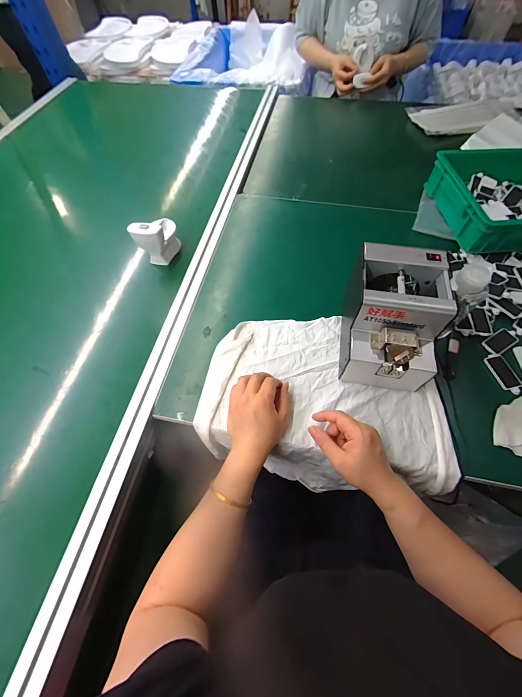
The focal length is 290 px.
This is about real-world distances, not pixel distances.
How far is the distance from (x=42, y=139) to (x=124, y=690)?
216.2cm

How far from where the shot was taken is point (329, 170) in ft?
2.603

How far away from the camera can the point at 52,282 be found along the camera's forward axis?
4.720 ft

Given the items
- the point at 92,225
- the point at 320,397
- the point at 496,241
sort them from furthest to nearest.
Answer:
1. the point at 92,225
2. the point at 496,241
3. the point at 320,397

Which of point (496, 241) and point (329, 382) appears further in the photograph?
point (496, 241)

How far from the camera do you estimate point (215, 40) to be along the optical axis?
4.330ft

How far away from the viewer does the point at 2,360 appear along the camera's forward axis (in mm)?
1313

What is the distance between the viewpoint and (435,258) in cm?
41.6

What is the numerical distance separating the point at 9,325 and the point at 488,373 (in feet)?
5.809

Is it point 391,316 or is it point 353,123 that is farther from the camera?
point 353,123

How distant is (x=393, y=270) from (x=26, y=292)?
5.287 ft

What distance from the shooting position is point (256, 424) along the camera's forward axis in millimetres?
400

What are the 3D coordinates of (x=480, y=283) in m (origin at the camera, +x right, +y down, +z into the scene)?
(0.317, -0.093, 0.411)

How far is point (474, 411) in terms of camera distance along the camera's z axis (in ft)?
1.456

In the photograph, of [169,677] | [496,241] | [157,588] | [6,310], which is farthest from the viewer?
[6,310]

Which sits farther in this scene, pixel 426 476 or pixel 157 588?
pixel 426 476

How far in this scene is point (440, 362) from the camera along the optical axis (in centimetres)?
48.6

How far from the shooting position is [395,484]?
37.9 cm

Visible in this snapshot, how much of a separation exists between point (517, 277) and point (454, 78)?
118.6 centimetres

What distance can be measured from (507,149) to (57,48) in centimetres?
192.4

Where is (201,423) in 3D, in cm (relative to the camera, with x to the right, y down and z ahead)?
(-9.4, 11.8, 45.0)

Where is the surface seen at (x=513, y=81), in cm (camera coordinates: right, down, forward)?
(100.1, -105.7, 112.9)

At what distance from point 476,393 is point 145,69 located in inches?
99.73
